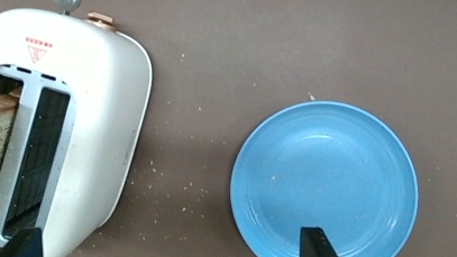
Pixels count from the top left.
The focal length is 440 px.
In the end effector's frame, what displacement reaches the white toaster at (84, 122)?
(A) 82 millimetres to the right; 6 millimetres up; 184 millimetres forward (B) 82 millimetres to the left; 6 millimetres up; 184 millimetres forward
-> B
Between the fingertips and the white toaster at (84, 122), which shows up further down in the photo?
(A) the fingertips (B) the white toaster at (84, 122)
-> A
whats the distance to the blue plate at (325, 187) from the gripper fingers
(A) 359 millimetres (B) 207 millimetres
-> A
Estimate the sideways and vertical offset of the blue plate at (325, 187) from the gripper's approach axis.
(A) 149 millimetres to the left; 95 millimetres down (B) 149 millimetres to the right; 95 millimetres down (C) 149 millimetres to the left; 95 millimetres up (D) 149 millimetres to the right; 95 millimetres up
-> B
